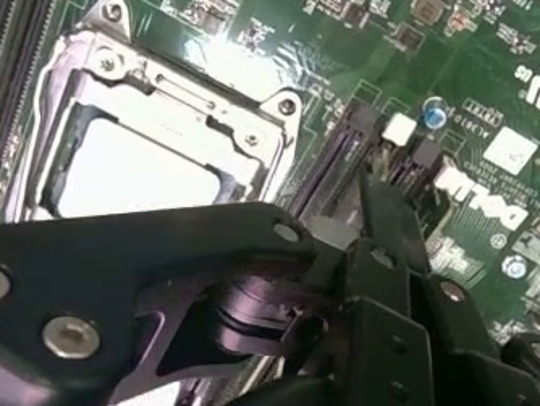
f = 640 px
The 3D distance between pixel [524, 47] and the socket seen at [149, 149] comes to 4.5 inches.
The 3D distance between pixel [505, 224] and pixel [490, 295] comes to 1.1 inches.
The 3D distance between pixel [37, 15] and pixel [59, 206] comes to 2.3 inches.
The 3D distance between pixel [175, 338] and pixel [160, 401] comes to 6.3 inches.
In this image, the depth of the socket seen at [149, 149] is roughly 7.9 inches.
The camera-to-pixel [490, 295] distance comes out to 8.5 inches.
